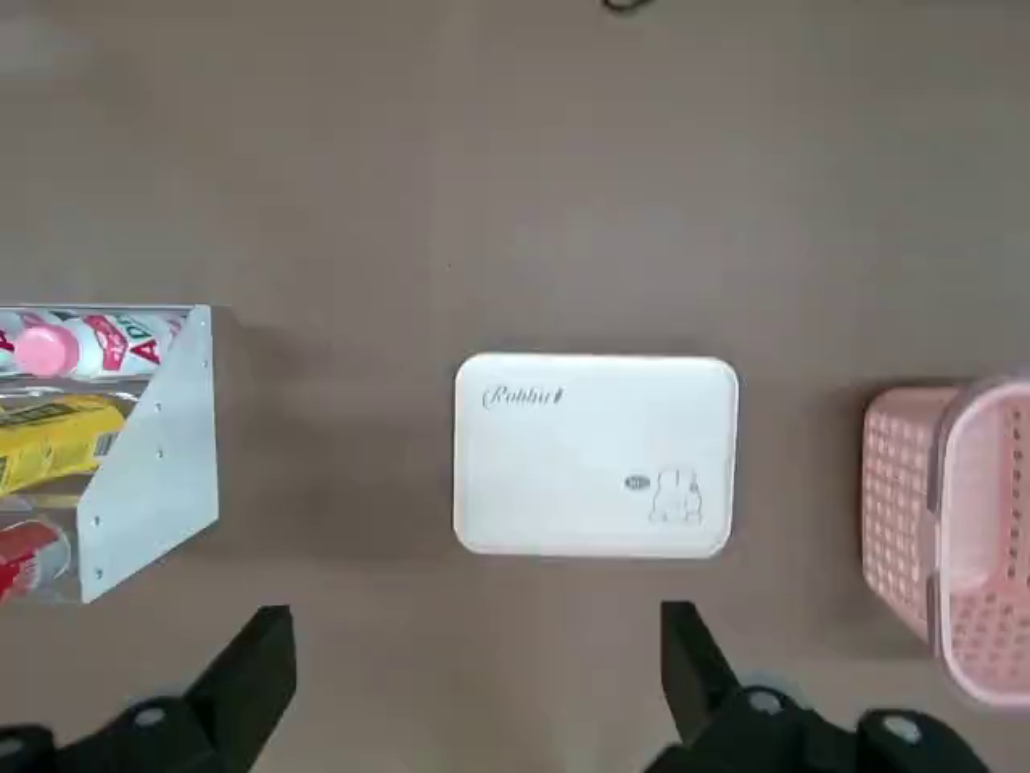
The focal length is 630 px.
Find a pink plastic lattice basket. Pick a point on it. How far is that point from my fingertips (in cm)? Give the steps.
Where the fingertips would meet: pixel (482, 607), depth ~ 15.6 cm
Pink plastic lattice basket: pixel (945, 530), depth ~ 52.6 cm
Ahead = object depth - fingertip depth = 52.6 - 15.6 = 37.0 cm
Right of the fingertips ~ 37.3 cm
Down from the fingertips ~ 6.6 cm
Straight-line distance = sqrt(ahead**2 + right**2 + down**2) = sqrt(37.0**2 + 37.3**2 + 6.6**2) = 53.0 cm
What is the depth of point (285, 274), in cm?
66.9
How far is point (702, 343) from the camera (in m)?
0.677
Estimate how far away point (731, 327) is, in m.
0.675
